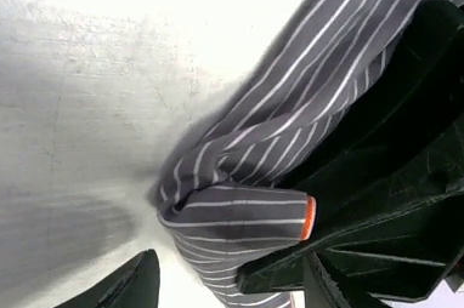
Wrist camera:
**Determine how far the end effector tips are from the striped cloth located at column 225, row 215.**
~1.5 centimeters

